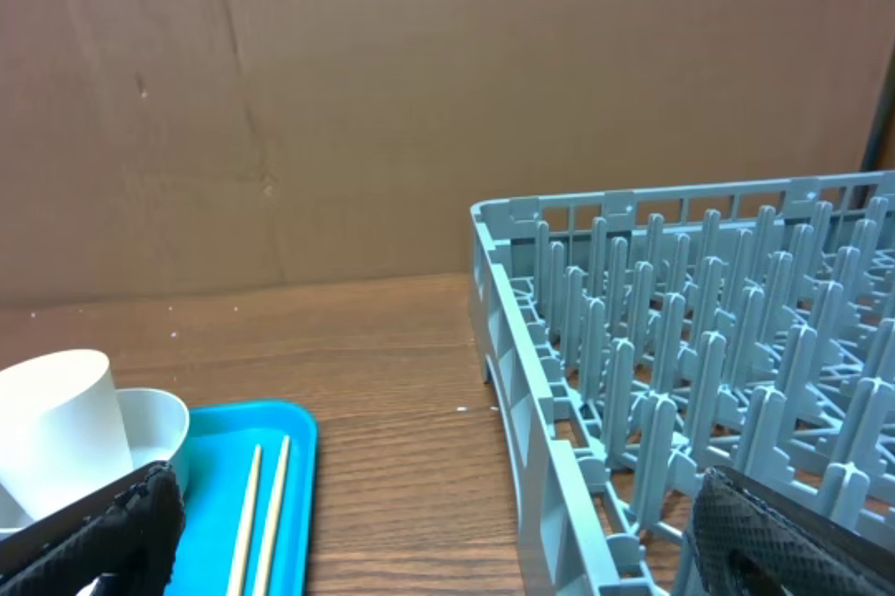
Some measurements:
- How far across, left or right, is the white cup from the jaws? (in cm) Roughly is fine.
- Relative to the jaws, the side-to-side position of the white cup is 21cm to the left.
- How far away from the fingertips is the teal tray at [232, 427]? (in cm) Roughly is fine.
- The straight-line distance between the gripper tips and the teal tray is 34cm.
- how far in front of the tool tip is the white cup, along the approach
(in cm) Roughly is fine.
- The white cup lies ahead of the gripper tips, along the gripper axis, by 15cm.
